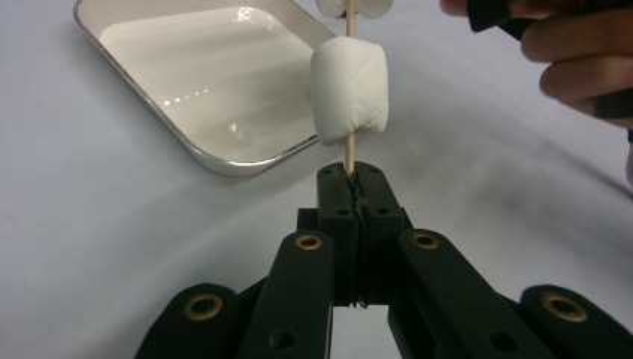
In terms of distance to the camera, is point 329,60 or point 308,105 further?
point 308,105

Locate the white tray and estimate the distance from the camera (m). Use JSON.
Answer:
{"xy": [185, 74], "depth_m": 0.196}

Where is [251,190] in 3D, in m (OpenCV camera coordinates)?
(-0.033, 0.005, 0.164)

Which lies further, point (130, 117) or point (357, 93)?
point (130, 117)

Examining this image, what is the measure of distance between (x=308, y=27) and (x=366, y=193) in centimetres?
20.7

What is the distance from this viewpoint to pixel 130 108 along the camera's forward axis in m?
0.17

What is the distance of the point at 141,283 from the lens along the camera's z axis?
123mm

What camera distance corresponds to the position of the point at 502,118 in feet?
0.96

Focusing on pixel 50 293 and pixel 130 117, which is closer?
pixel 50 293

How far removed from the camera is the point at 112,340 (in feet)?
0.36

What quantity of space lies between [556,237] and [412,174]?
110mm

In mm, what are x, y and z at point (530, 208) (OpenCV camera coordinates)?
(152, 20, 229)

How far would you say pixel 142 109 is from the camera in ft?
0.56

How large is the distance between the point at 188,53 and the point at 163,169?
94mm

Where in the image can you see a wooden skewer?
(347, 153)

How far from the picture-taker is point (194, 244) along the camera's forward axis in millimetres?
139

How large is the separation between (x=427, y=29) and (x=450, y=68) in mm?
72

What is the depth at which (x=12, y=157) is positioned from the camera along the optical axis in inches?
5.35

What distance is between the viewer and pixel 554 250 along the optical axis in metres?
0.21
